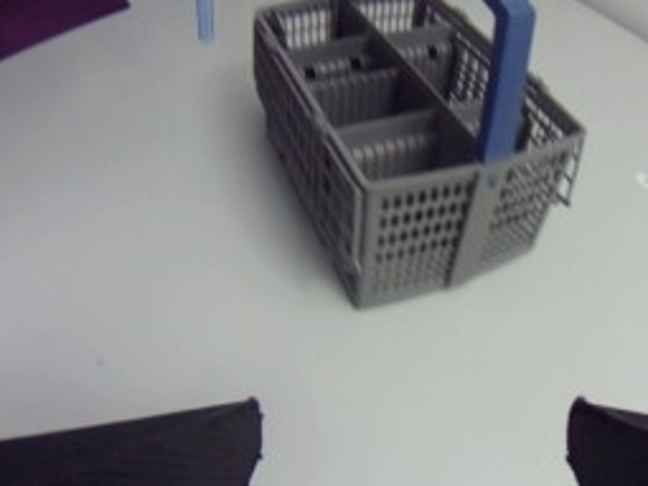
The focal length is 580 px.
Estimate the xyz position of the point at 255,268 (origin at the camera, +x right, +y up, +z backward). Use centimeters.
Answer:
(-4.8, -1.7, -40.2)

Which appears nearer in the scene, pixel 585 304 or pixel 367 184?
pixel 367 184

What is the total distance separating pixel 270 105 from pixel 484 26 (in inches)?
13.75

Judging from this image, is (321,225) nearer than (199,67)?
Yes

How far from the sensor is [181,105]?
0.533 m

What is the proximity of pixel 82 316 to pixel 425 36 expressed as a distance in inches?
12.65

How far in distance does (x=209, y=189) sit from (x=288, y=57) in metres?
0.125

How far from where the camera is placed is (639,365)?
343 mm

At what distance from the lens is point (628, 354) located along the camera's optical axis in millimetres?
348

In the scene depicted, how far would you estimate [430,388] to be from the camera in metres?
0.340

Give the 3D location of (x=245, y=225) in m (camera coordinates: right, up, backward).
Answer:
(-0.059, 0.013, -0.431)

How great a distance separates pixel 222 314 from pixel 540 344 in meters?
0.211

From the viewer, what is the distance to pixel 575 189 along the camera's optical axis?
17.90 inches

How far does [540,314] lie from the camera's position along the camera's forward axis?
374mm

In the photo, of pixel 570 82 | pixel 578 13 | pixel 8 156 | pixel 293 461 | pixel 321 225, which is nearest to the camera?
pixel 293 461

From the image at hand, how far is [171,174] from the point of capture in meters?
0.469

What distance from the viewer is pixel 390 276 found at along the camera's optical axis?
13.98 inches

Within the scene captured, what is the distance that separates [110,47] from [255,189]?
314mm

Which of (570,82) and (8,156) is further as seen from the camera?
(570,82)

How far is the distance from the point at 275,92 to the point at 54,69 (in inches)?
13.62

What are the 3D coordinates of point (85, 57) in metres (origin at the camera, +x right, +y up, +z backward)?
(-0.281, 0.211, -0.604)

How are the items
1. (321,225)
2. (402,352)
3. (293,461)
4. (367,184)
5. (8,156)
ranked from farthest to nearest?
(8,156)
(321,225)
(402,352)
(293,461)
(367,184)

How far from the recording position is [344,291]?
38.9 centimetres
